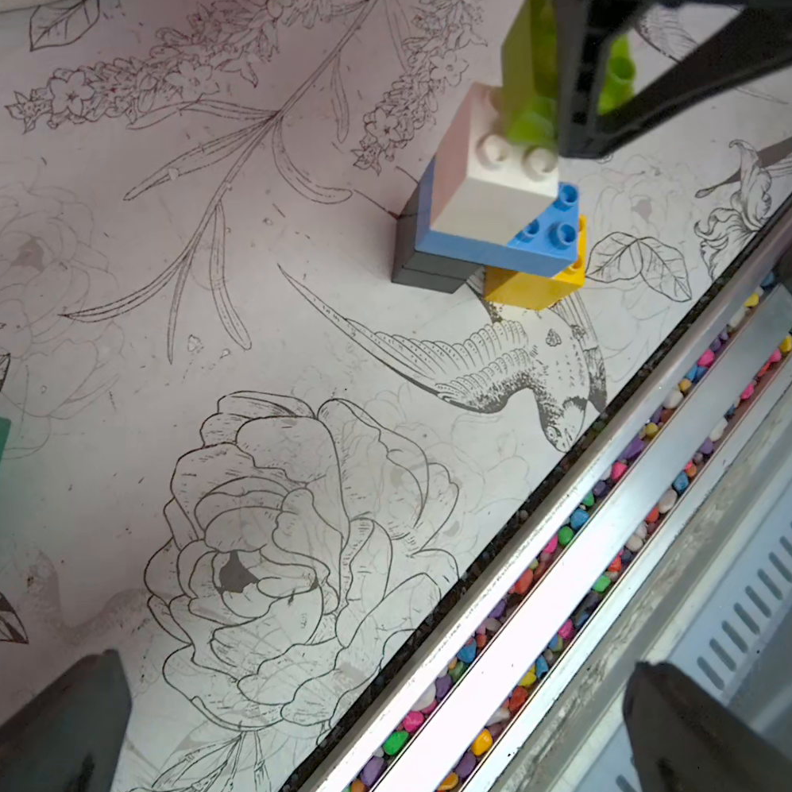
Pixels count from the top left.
<question>Seen from my wrist camera, is the yellow brick at <513, 288> above or below my line, and how far? Give it in mm.</question>
<answer>up: 14</answer>
<question>How far forward of the tool tip is the yellow brick at <513, 288>, along the tool axis? Give it in mm. Leave out the unit.</question>
<answer>182</answer>
<question>Left of the end effector or right of it, where's the yellow brick at <513, 288>?</question>
<answer>right</answer>
